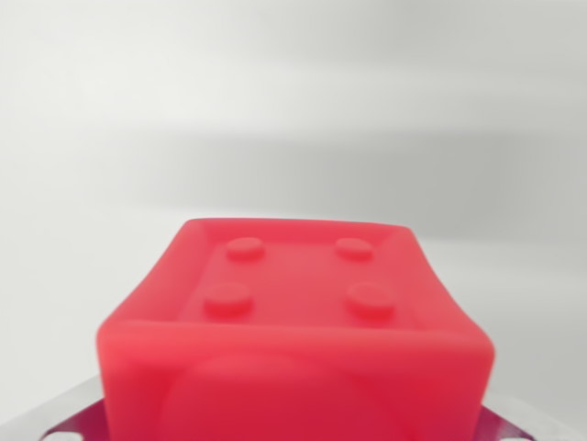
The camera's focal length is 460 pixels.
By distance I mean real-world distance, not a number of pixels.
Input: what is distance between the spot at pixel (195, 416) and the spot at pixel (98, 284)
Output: 22.2 cm.
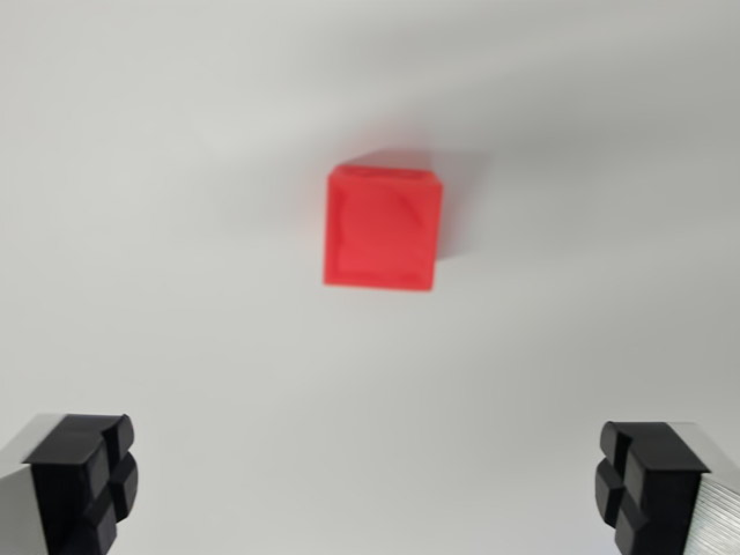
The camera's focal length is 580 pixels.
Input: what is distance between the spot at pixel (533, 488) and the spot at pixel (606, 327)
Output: 11.8 cm.
